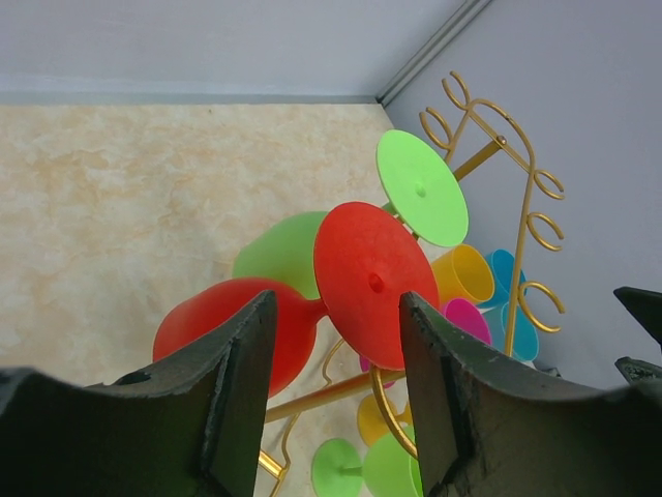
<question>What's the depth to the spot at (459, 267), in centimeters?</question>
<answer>~57.6 cm.</answer>
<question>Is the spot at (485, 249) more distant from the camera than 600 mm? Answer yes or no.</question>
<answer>Yes.</answer>
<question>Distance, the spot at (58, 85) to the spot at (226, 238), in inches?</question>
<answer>~10.8 in.</answer>
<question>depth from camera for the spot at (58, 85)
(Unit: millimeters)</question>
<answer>~492 mm.</answer>
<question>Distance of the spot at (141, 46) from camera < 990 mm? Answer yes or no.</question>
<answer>Yes.</answer>
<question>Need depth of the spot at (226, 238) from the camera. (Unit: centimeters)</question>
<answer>~53.5 cm.</answer>
